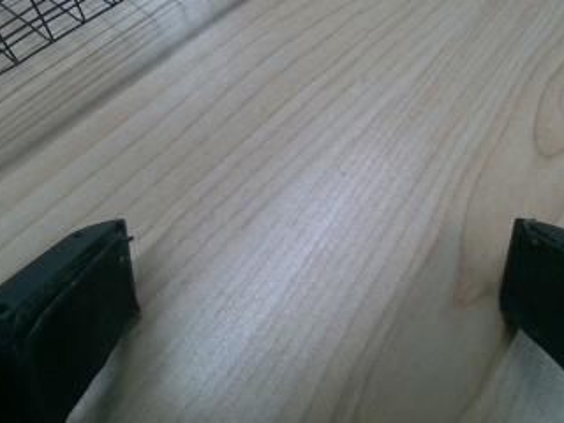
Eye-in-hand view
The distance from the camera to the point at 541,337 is 76 mm.
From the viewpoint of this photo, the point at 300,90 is 127 mm away.
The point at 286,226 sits 105 mm from the camera.
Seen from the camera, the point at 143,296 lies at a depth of 96 mm.
